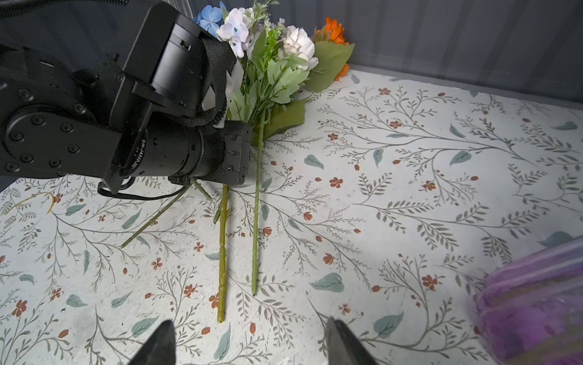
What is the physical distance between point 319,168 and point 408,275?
0.160 metres

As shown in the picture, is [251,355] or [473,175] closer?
[251,355]

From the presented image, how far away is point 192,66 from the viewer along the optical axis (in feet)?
0.601

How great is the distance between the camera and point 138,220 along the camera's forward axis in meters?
0.346

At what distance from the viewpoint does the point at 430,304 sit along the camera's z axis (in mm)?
272

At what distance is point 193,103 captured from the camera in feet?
0.653

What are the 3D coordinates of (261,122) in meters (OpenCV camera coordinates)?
(-0.048, -0.084, 0.395)

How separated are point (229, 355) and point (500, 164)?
37.1cm

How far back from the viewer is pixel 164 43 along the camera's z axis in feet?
0.557

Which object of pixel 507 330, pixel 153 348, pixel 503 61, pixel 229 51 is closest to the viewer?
pixel 153 348

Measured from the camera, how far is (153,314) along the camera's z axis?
0.273 meters

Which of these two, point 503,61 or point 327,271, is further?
point 503,61

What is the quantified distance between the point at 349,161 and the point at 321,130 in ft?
0.233

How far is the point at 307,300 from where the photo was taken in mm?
276

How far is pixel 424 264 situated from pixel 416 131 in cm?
18.7

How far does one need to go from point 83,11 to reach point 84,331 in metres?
0.555

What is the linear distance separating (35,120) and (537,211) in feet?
1.462

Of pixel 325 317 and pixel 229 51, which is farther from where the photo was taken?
pixel 325 317

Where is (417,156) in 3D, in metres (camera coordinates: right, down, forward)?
(0.161, -0.032, 0.377)

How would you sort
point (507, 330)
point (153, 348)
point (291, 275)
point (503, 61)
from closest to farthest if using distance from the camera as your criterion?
point (153, 348) → point (507, 330) → point (291, 275) → point (503, 61)

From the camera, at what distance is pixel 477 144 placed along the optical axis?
380 millimetres

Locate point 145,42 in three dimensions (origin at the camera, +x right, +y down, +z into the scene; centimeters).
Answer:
(-9.6, -8.6, 16.2)

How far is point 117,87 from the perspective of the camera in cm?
16.2
